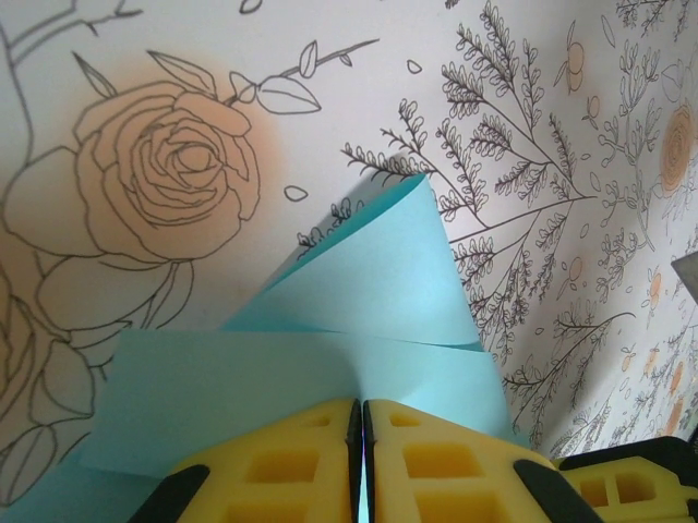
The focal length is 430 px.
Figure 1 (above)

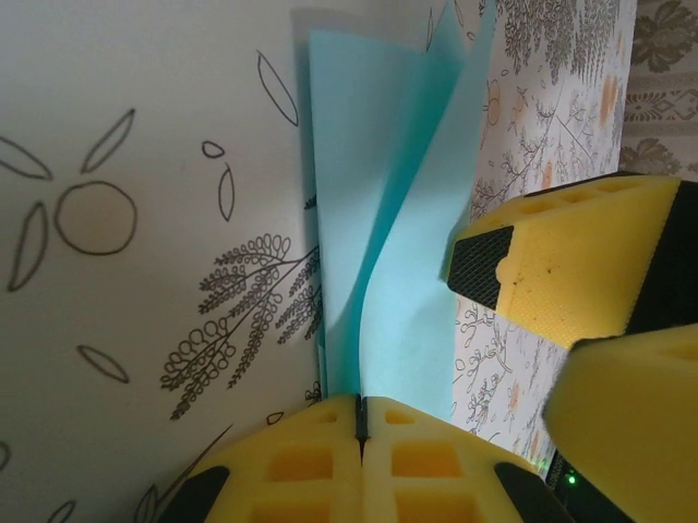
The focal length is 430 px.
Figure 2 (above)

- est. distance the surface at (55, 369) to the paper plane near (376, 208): 6.4 cm.
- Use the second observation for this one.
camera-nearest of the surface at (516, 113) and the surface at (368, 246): The surface at (368, 246).
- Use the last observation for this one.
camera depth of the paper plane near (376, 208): 9.3 cm.
